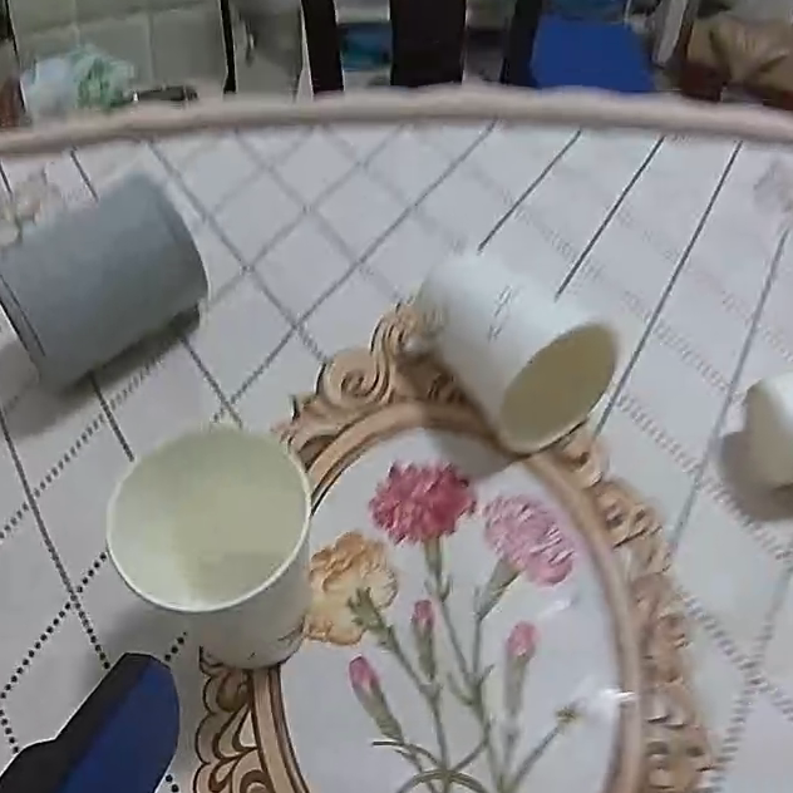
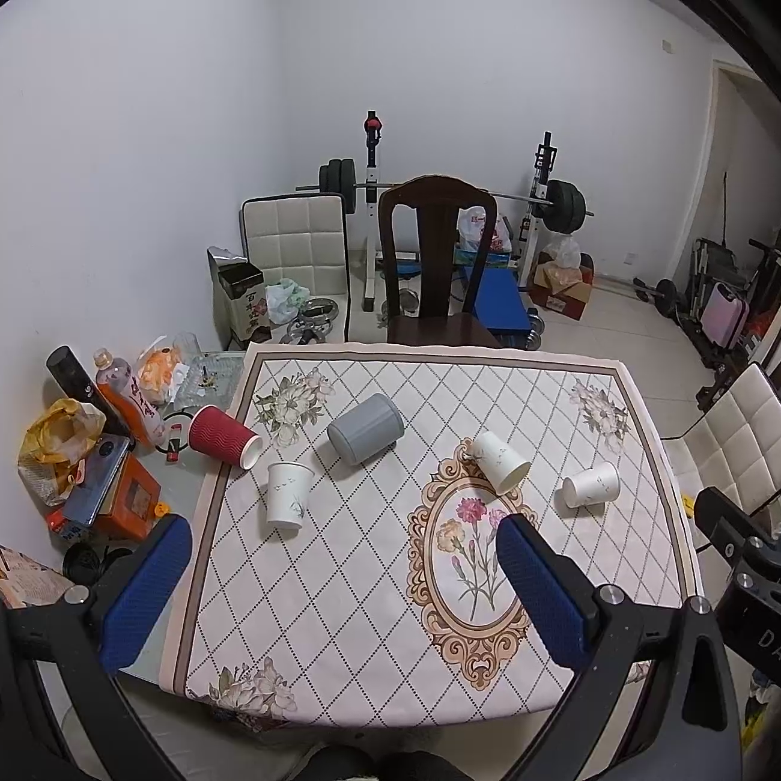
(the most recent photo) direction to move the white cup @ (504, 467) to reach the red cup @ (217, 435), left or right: left
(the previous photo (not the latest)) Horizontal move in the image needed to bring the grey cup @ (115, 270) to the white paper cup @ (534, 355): right.
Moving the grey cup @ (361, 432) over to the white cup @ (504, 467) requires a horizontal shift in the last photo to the right.
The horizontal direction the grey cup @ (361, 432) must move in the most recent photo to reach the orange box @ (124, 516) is left.
